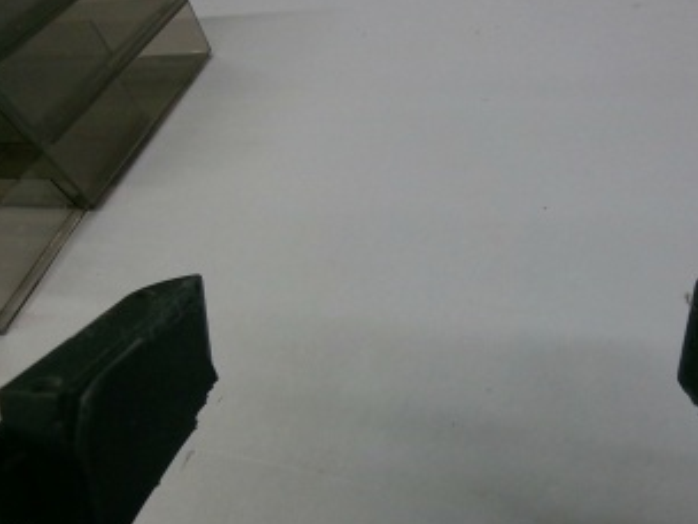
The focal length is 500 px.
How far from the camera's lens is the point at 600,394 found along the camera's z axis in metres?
0.14

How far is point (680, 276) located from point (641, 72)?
117mm

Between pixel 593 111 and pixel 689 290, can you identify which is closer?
pixel 689 290

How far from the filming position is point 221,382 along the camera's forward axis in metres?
0.17

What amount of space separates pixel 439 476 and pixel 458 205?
102 millimetres

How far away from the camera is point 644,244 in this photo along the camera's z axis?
0.16 metres

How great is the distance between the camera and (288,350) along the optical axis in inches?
6.74

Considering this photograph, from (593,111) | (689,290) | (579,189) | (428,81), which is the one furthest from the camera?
(428,81)

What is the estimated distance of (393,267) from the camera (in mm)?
182

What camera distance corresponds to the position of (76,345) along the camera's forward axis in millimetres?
68

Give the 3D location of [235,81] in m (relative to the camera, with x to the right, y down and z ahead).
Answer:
(-0.063, -0.102, 0.290)

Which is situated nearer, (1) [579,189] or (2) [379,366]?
(2) [379,366]

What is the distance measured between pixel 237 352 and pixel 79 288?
8.3 centimetres

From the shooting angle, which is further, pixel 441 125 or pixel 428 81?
pixel 428 81

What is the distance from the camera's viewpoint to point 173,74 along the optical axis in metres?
0.28

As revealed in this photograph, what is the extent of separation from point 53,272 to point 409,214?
0.498 ft

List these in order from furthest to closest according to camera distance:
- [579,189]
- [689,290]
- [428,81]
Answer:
[428,81]
[579,189]
[689,290]

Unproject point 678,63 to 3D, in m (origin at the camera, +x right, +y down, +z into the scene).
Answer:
(0.153, -0.093, 0.217)

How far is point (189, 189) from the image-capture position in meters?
0.24

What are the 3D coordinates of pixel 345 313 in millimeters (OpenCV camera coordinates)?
(-1, 18, 175)

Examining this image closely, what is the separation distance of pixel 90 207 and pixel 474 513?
0.683 feet

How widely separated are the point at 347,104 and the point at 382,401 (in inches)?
6.19

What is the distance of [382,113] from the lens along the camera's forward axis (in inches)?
9.48
